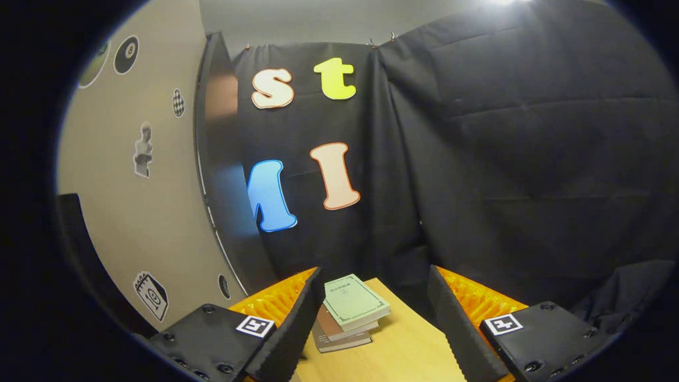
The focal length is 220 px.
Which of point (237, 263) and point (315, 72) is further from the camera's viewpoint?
point (315, 72)

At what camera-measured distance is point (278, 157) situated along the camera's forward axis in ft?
2.610

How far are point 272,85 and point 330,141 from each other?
0.394 m

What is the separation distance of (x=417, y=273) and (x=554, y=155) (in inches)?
31.36

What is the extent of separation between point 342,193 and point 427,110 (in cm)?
52.8

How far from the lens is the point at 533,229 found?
504 mm

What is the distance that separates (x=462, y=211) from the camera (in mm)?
715

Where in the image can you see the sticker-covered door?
[139, 217]

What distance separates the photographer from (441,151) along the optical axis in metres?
0.745

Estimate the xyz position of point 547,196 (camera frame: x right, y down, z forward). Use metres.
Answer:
(0.679, 0.031, 0.453)

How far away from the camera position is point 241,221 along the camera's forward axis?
0.478m

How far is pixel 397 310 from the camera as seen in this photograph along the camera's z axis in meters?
0.616

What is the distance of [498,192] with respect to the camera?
1.959 ft

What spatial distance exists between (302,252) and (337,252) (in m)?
0.151

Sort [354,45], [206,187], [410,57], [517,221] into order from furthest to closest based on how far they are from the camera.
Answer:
[354,45]
[410,57]
[517,221]
[206,187]

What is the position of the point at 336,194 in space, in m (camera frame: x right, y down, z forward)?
(-0.012, 0.014, 0.875)

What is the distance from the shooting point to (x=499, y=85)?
1.640 ft

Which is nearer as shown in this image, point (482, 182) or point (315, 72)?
point (482, 182)
